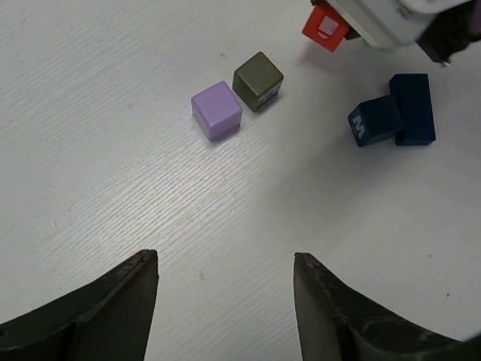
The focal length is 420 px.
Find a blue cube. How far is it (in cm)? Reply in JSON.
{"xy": [375, 120], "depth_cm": 32.7}
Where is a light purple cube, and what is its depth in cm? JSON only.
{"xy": [217, 109], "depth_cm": 31.7}
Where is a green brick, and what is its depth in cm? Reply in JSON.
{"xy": [257, 82], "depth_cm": 32.4}
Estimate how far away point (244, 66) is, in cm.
32.5
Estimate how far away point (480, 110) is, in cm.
36.8
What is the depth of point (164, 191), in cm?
33.5
